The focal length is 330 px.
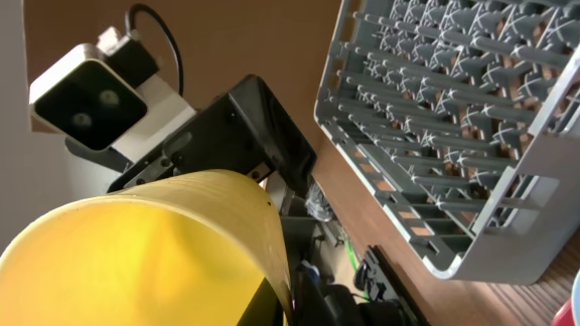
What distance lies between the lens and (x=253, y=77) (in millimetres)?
181

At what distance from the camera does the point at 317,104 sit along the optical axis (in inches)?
27.73

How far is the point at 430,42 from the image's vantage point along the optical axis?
50.3 centimetres

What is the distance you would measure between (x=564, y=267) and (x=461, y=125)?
198mm

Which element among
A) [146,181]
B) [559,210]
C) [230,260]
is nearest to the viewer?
[230,260]

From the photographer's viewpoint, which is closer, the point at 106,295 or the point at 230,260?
the point at 106,295

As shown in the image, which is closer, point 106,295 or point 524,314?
point 106,295

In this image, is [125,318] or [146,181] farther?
[146,181]

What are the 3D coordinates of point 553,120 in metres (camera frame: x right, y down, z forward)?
(0.202, -0.033, 0.250)

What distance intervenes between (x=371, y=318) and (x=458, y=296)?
0.120 m

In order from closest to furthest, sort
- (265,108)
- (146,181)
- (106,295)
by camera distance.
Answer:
(106,295) < (265,108) < (146,181)

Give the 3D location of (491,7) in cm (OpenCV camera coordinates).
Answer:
(24.3, -18.8, 39.4)

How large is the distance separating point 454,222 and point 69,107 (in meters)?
0.424

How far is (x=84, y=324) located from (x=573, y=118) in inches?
12.90

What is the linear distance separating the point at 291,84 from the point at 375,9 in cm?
25.1

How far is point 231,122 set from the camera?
19.2 cm

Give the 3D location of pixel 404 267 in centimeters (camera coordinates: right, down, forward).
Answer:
(18.7, 17.1, 53.2)

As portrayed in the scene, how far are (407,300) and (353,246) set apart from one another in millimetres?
203

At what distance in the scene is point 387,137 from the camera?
1.745 feet

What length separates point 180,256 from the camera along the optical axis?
0.437 ft

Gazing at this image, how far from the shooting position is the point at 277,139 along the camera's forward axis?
0.550ft

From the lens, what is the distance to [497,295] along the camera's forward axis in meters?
0.368

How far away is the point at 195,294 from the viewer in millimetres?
130
